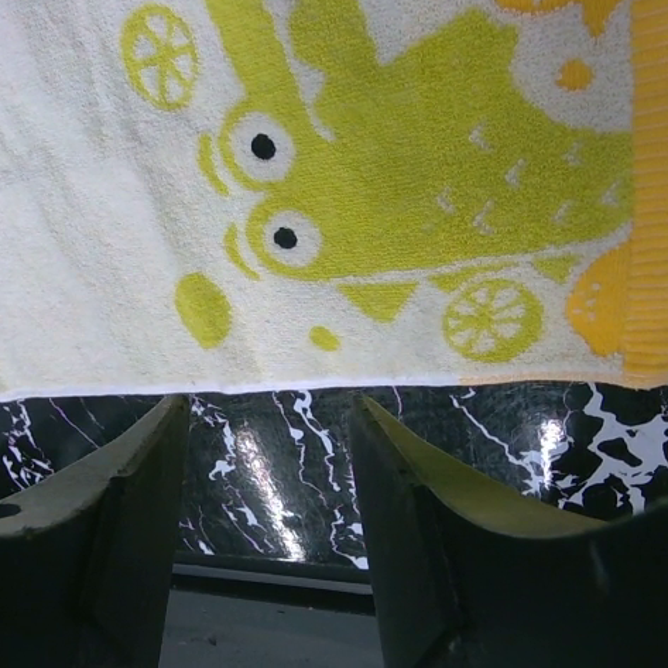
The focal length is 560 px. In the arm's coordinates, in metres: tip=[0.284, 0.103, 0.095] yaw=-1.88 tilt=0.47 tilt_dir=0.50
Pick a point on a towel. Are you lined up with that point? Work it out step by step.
Towel: pixel (88, 191)
Spot straight below the gripper: (342, 280)
Offset right in the image ≈ -0.112 m
Offset up in the image ≈ 0.025 m
Image right, in the arm's axes = (cos(yaw), sin(yaw)) = (cos(-1.88), sin(-1.88)) = (-0.304, -0.953)
Image up, in the arm's axes = (-sin(yaw), cos(yaw)) = (0.953, -0.304)
Move = offset right × image right + offset up × image up = -0.112 × (-0.304, -0.953) + 0.025 × (0.953, -0.304) = (0.058, 0.099) m
Goal = tip + move = (0.284, 0.103) + (0.058, 0.099) = (0.342, 0.202) m
Distance to move = √(0.058² + 0.099²) = 0.115 m
Lined up (within 0.02 m)? 0.115 ≥ 0.02, so no
